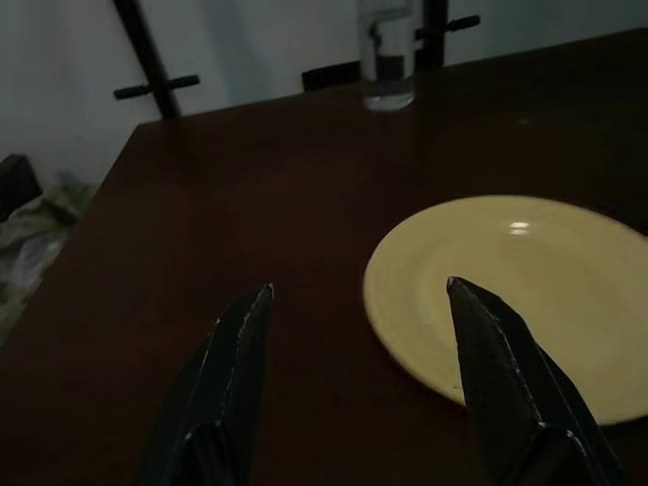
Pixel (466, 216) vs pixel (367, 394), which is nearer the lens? pixel (367, 394)
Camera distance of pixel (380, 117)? 54.9cm
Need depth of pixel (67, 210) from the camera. 93.5cm
